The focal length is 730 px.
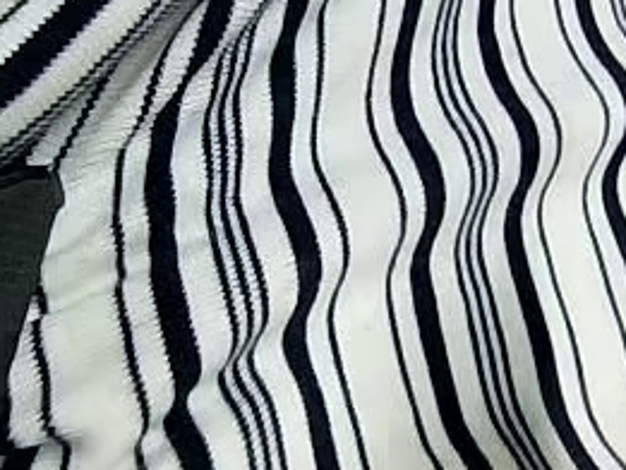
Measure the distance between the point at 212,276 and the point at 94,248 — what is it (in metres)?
0.02

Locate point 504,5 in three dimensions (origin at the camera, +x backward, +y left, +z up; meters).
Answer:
(-0.134, -0.037, 0.044)

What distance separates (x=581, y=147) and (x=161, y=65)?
7.7 cm

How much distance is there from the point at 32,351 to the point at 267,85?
2.09 inches

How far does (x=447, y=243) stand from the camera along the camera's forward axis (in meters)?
0.13

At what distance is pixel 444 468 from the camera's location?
0.13m

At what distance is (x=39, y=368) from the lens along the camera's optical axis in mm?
110

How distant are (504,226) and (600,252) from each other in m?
0.02

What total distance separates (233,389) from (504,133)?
65 millimetres

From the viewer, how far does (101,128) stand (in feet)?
0.37

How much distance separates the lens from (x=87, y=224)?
11.3cm

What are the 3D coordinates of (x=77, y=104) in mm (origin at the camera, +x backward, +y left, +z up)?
(-108, 34, 19)

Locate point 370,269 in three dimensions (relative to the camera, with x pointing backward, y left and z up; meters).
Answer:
(-0.124, -0.010, -0.006)

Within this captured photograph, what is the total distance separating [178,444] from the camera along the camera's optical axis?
114mm

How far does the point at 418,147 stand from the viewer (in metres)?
0.13

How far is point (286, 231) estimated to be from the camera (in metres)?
0.12

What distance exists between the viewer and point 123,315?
114 mm
